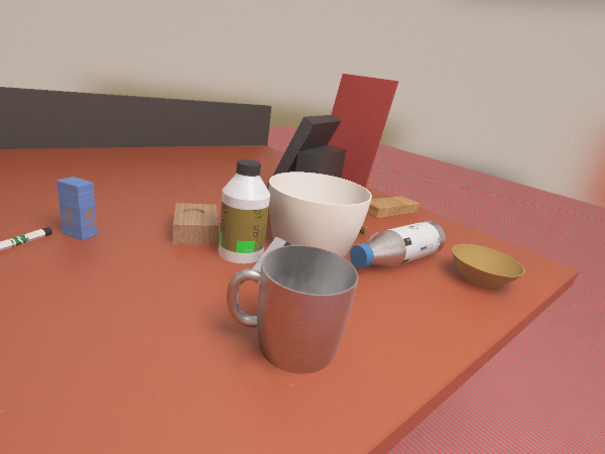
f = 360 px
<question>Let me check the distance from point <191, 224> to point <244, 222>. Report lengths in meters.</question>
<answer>0.087</answer>
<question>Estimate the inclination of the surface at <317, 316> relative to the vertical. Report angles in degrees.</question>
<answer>1</answer>
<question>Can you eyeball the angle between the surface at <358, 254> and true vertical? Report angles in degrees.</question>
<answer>0</answer>
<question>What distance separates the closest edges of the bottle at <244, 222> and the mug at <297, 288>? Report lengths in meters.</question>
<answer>0.112</answer>
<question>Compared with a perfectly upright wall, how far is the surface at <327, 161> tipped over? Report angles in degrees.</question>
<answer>0</answer>
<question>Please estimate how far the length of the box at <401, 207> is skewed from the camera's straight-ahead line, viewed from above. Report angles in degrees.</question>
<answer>52</answer>
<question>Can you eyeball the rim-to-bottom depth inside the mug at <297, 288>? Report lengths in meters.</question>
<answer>0.078</answer>
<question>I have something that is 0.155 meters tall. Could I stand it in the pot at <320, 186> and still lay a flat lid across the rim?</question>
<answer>No.</answer>
